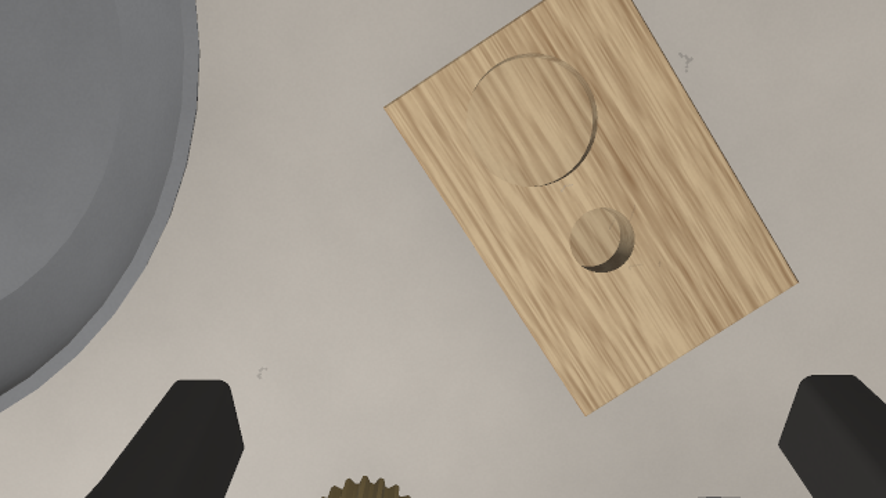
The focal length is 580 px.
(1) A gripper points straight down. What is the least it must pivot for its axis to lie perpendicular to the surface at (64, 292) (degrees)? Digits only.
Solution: 29
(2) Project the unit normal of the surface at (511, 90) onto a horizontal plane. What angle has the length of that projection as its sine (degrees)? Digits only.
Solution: 0
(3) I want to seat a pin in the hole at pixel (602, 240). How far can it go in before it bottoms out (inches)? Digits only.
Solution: 0.4
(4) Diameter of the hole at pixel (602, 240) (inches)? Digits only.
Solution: 0.6
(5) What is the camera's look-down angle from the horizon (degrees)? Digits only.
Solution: 84
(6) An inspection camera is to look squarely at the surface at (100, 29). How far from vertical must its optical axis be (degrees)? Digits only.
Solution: 0
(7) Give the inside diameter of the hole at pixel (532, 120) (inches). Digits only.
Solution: 1.2
